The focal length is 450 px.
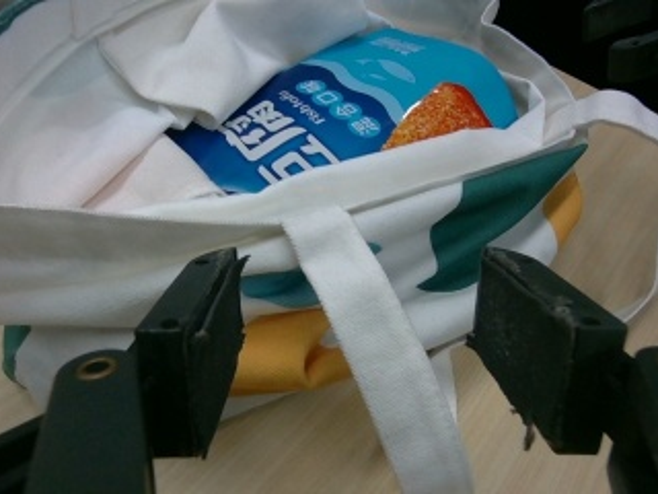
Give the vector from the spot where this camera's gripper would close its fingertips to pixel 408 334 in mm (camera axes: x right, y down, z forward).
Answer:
(16, 20, 27)

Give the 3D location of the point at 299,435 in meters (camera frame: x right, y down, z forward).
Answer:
(-0.014, 0.090, 0.213)

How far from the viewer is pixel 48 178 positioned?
0.187m

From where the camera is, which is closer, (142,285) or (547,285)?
(547,285)

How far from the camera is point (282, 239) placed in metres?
0.156

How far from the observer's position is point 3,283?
0.147m

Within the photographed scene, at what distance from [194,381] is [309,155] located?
0.547 feet

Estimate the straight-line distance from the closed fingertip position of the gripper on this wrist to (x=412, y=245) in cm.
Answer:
8.3

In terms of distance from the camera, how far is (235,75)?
0.779 feet

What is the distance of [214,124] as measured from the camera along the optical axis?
0.759 feet

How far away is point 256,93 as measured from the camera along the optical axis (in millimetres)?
259

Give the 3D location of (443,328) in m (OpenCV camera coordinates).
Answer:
(0.049, 0.035, 0.192)

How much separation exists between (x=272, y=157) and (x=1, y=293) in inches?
5.00

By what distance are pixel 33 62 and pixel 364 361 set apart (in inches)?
7.07

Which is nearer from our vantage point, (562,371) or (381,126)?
(562,371)

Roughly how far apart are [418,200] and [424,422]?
0.084m

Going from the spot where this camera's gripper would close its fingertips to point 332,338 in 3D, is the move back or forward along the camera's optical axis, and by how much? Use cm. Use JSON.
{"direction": "forward", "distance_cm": 5.5}

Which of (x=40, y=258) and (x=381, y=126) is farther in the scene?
(x=381, y=126)

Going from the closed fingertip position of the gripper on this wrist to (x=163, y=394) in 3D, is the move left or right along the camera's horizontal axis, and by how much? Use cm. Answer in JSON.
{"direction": "left", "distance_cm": 3.5}

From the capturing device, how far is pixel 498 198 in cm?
20.2

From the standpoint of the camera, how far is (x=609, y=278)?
0.314m

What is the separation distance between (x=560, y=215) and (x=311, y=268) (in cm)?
16.5

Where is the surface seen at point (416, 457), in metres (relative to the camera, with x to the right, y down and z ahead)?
(0.028, 0.066, 0.140)

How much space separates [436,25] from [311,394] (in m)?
0.257

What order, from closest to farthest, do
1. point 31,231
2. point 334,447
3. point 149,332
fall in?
point 149,332, point 31,231, point 334,447

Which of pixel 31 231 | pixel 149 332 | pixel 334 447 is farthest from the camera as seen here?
pixel 334 447

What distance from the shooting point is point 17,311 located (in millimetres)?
152
